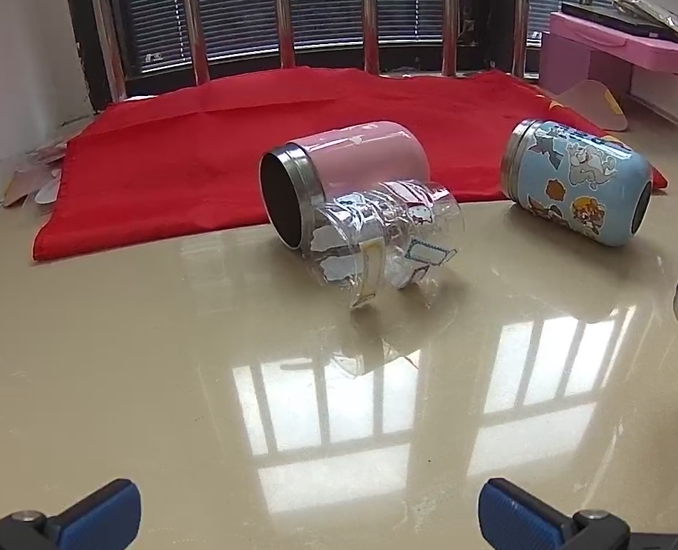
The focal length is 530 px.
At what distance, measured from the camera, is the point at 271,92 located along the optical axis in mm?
635

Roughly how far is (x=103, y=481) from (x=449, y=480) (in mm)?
176

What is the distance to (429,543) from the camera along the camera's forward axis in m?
0.21

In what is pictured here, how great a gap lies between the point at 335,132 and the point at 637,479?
30.5 cm

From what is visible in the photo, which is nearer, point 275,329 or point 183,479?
point 183,479

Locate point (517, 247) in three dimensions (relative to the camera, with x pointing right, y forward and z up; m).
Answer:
(0.140, 0.403, 0.024)

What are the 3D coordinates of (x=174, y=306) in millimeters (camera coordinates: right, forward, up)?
(-114, 358, -20)

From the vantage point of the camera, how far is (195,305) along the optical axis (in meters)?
0.36

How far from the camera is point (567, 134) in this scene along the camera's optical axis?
15.63 inches

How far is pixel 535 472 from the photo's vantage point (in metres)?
0.24

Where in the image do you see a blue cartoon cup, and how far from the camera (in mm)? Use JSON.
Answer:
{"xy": [577, 191], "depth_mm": 381}

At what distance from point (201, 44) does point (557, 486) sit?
2.429 ft

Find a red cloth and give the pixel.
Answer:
(281, 134)

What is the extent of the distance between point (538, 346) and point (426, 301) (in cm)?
8.0

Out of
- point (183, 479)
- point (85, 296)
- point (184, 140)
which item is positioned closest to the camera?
point (183, 479)

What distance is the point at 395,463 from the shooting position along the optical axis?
247 mm

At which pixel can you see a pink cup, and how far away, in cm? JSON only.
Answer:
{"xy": [350, 170], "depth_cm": 37.0}

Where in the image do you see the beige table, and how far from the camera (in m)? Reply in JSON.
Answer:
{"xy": [243, 433], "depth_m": 0.265}

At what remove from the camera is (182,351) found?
0.32 metres

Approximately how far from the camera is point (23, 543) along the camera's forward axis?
71 mm

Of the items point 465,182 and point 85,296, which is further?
point 465,182
